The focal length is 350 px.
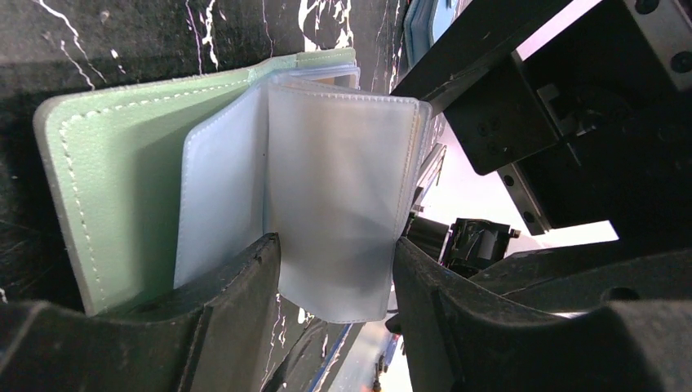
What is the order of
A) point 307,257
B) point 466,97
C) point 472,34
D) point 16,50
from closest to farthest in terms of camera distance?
1. point 16,50
2. point 472,34
3. point 307,257
4. point 466,97

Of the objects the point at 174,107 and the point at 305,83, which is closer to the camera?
the point at 174,107

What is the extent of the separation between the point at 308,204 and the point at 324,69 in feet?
0.202

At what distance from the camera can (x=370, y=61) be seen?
0.733 feet

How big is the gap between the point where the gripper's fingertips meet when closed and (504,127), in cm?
8.8

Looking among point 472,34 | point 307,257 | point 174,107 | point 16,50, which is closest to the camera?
point 16,50

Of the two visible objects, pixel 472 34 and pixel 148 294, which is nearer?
pixel 148 294

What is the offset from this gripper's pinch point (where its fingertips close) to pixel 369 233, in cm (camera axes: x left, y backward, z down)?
(-1.3, 1.7, -0.5)

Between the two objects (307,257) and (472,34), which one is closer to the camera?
(472,34)

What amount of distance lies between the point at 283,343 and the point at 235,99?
170 mm

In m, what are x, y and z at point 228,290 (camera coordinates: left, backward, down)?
(0.027, -0.086, 0.022)

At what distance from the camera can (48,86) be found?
2.73 inches

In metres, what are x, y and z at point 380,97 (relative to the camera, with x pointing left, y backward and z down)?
(-0.013, -0.114, -0.033)

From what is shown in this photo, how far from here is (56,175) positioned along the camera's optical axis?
0.065 metres

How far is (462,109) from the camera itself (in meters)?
0.167

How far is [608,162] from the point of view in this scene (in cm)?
12.2

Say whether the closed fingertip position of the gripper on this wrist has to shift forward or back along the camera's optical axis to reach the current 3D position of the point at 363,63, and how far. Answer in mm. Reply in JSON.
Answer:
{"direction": "forward", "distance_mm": 63}

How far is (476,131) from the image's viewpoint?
0.165 meters

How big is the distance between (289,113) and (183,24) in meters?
0.039

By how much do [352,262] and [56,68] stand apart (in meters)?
0.105

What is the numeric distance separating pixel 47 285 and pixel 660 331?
0.108 metres

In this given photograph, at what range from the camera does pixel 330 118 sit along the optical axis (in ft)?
0.377

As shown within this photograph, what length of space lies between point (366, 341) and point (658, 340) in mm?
530

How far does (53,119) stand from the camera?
63 mm

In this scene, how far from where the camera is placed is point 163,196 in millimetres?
92

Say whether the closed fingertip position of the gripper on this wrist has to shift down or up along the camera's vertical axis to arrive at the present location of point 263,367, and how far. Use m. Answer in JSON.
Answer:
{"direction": "down", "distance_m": 0.038}

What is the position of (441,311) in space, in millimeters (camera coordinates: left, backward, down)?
(-22, -76, 24)
